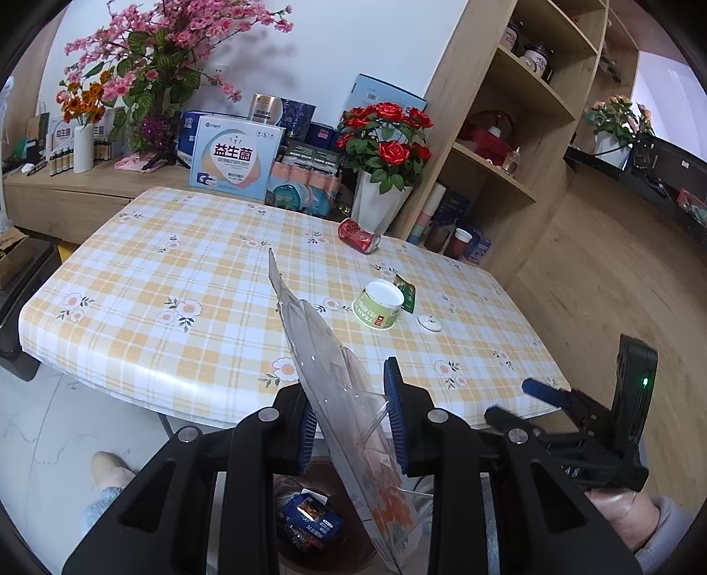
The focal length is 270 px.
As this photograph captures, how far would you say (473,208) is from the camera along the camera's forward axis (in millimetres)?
1126

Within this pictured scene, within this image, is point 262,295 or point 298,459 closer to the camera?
point 298,459

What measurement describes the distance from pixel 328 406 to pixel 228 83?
3.459ft

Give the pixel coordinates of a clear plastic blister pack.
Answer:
[318,354]

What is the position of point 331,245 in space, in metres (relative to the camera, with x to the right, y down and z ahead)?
(-0.048, -0.118, 0.650)

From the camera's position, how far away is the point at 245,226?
0.580 m

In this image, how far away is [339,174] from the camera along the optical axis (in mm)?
757

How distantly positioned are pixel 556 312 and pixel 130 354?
1120mm

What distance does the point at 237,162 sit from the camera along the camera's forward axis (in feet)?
2.317

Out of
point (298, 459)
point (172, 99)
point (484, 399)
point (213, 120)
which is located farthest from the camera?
point (172, 99)

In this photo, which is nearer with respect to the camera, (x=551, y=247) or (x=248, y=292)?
(x=248, y=292)

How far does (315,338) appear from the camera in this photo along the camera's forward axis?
107mm

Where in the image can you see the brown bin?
(340,564)

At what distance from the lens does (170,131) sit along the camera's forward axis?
2.348ft

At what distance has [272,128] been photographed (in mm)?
659

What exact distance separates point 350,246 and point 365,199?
0.656ft

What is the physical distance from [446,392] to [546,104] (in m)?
1.041

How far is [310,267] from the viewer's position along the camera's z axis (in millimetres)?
543

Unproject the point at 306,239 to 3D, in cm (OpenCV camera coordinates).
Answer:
(-10.6, -13.0, 63.2)
